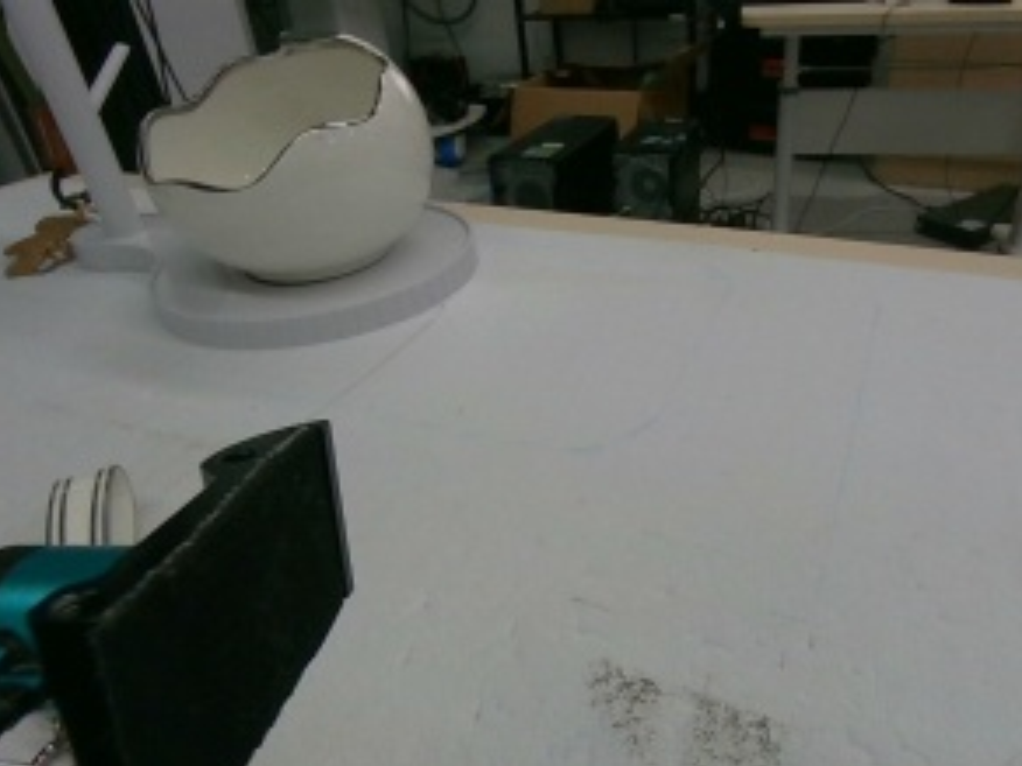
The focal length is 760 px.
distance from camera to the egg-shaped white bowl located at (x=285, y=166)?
Along the camera's viewing axis, the egg-shaped white bowl located at (x=285, y=166) is 322 millimetres out.
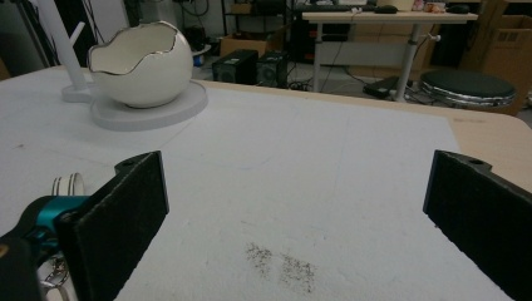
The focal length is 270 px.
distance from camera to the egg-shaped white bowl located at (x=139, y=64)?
Along the camera's viewing axis, the egg-shaped white bowl located at (x=139, y=64) is 324 millimetres out.
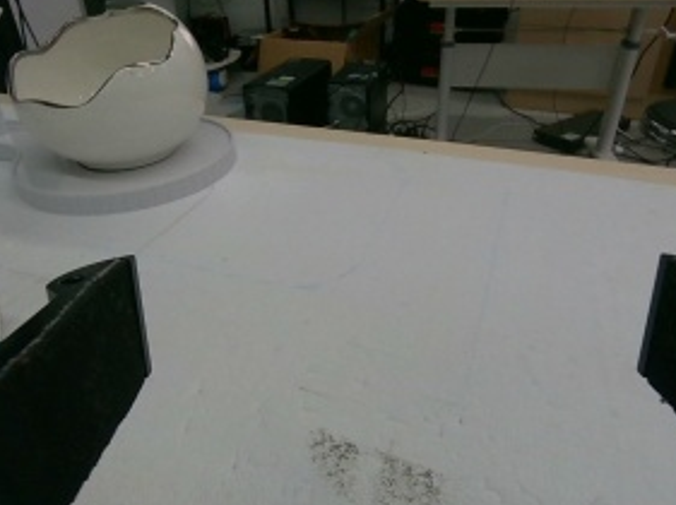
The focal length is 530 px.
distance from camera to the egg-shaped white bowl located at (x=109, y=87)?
Along the camera's viewing axis, the egg-shaped white bowl located at (x=109, y=87) is 326 millimetres out.
